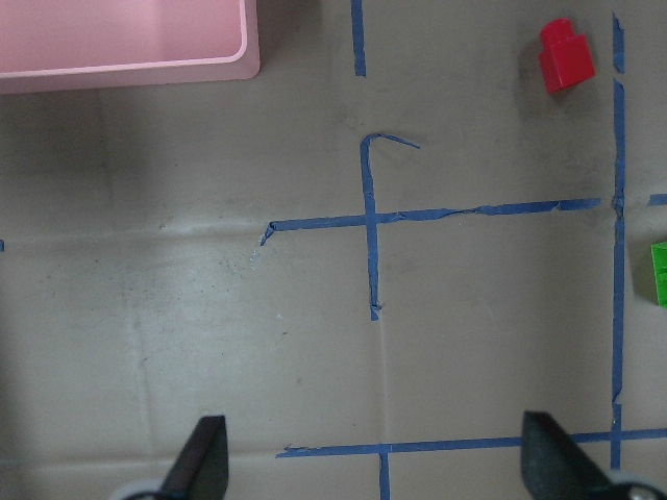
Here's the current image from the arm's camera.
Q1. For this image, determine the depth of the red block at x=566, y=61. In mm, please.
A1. 416 millimeters

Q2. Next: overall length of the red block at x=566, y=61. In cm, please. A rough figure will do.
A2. 6 centimeters

